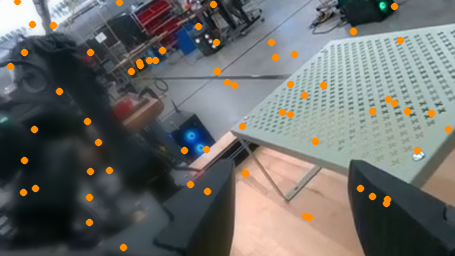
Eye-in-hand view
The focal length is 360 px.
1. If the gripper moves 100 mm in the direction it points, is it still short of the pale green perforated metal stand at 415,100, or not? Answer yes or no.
yes
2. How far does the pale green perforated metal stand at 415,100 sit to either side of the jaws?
right: 129 mm
